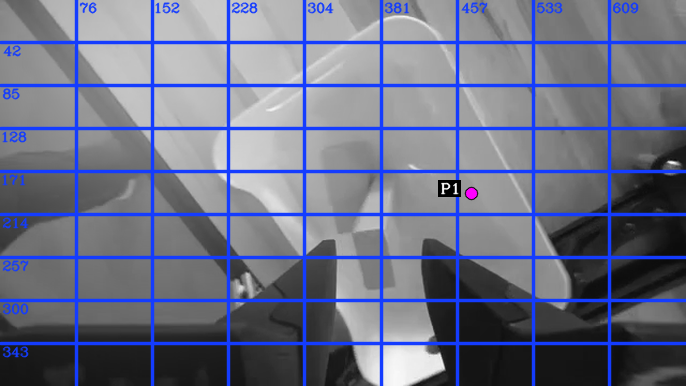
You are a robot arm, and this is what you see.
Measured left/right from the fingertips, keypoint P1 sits three inches to the right.
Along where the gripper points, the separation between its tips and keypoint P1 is six inches.
